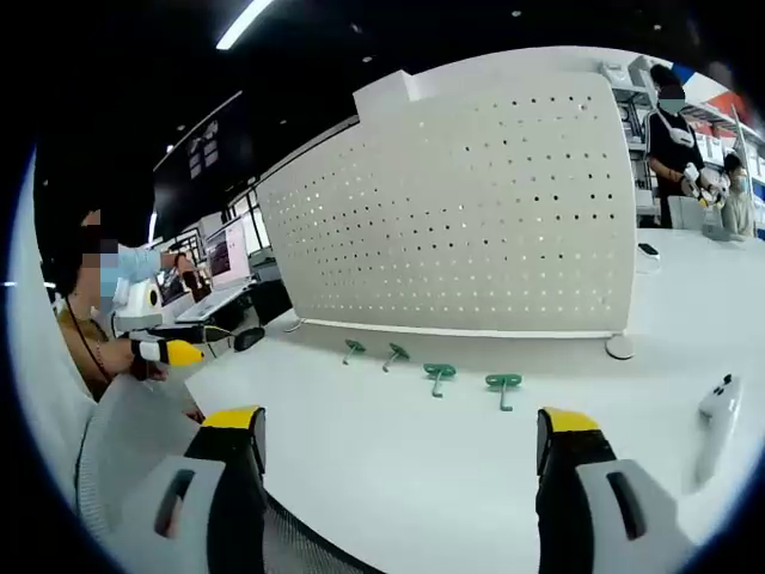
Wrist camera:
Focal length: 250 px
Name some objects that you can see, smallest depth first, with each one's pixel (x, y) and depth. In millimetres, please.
1. green hook: [503, 380]; 268 mm
2. white pegboard: [506, 208]; 292 mm
3. green hook: [438, 371]; 323 mm
4. black computer mouse: [246, 339]; 565 mm
5. white laptop: [228, 266]; 811 mm

